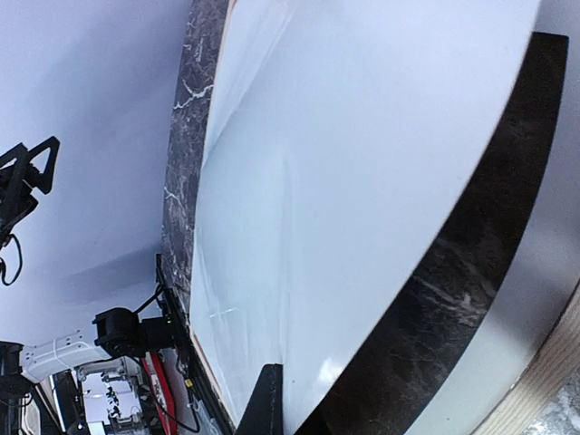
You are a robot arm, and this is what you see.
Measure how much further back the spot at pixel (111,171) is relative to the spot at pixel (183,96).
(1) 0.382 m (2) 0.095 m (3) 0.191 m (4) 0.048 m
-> (2) 0.095 m
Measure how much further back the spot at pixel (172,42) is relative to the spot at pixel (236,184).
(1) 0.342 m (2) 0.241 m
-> (2) 0.241 m
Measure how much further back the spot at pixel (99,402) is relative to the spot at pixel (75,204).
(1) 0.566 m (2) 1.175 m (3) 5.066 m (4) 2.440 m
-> (4) 2.440 m
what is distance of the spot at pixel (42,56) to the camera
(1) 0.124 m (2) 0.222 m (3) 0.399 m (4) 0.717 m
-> (3) 0.399 m
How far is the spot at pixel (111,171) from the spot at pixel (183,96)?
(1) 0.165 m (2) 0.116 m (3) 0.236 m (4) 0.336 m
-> (3) 0.236 m
